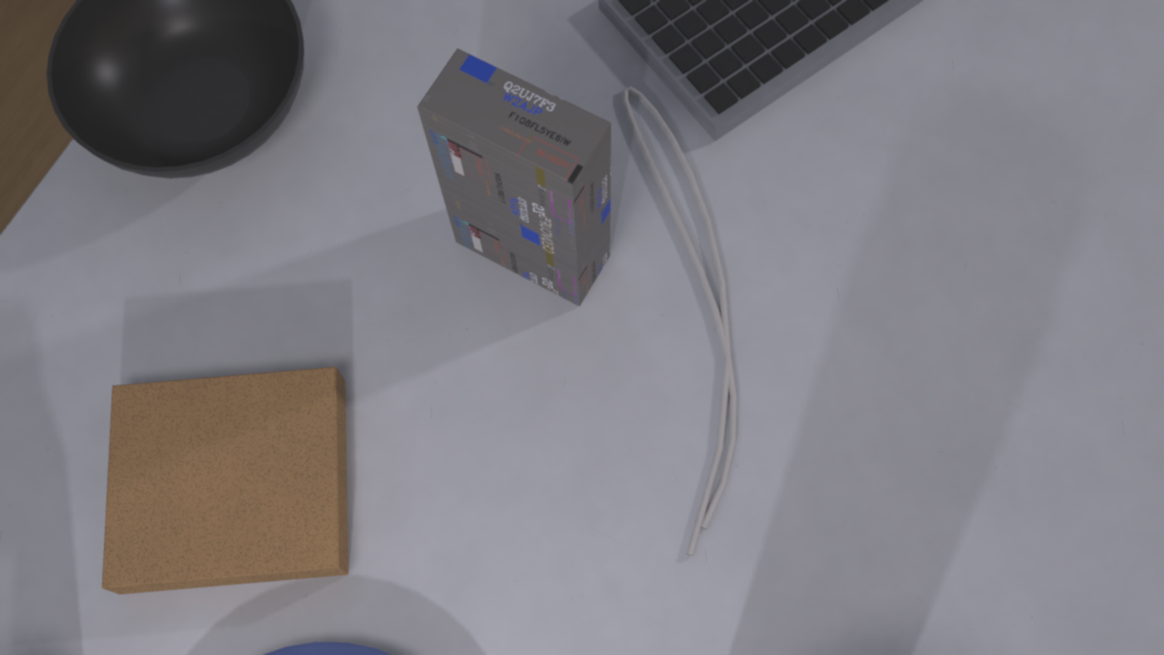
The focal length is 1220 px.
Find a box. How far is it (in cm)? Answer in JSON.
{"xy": [226, 481], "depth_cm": 71.0}
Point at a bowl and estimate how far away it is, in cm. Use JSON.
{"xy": [175, 80], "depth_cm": 83.1}
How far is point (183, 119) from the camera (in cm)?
82.0
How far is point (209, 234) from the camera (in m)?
0.795
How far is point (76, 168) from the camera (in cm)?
81.4
